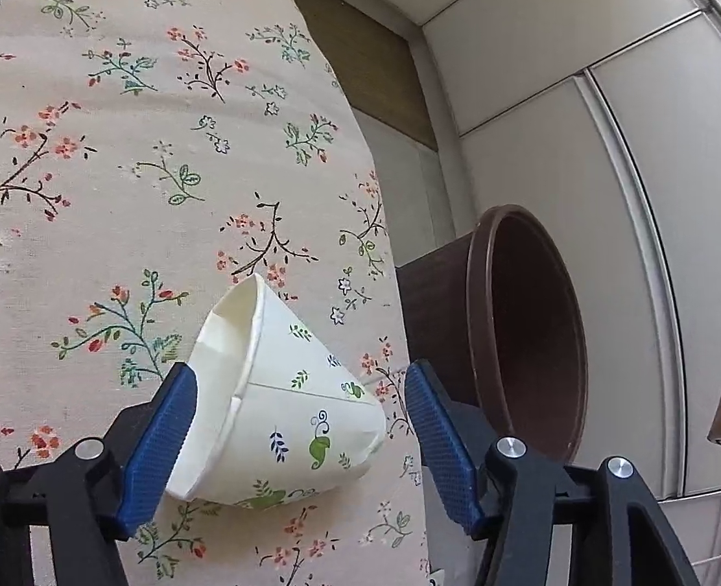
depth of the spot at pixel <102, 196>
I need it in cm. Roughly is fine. 14 centimeters.
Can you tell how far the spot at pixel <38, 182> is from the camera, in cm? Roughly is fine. 12 centimeters.
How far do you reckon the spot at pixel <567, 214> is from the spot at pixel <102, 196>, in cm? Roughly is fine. 67 centimeters.
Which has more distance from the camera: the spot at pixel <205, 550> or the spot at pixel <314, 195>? The spot at pixel <314, 195>.
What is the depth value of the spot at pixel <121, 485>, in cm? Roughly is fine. 6 centimeters.
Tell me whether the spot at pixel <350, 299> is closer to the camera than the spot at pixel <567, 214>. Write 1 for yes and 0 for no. 1
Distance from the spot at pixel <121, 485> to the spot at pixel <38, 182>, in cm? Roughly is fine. 13 centimeters.
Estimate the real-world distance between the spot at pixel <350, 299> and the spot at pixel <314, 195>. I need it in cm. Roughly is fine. 6 centimeters.
